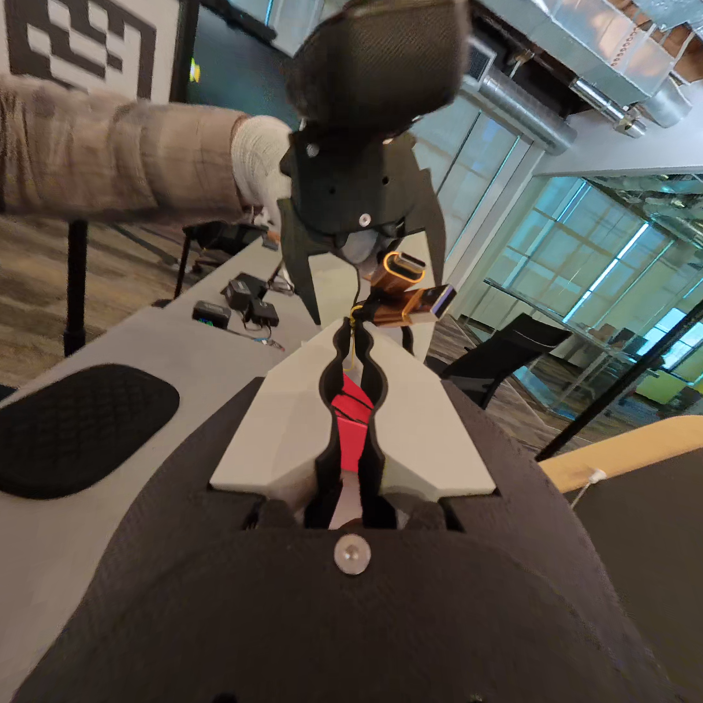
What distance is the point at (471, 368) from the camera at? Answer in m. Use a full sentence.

The point at (471, 368) is at a depth of 1.29 metres.

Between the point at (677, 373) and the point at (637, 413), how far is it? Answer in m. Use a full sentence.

A string stretched from the point at (637, 413) to the point at (677, 373) would measure 0.88 metres.

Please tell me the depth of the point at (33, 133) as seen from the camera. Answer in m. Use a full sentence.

The point at (33, 133) sits 0.23 metres from the camera.

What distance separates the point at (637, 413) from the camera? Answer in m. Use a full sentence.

The range from the camera to the point at (637, 413) is 4.67 metres.

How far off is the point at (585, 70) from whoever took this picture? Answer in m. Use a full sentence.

The distance from the camera to the point at (585, 70) is 2.54 metres.

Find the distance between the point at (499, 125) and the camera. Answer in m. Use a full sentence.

The point at (499, 125) is at a depth of 4.30 metres.

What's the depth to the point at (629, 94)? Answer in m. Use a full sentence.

The point at (629, 94) is at a depth of 2.59 metres.

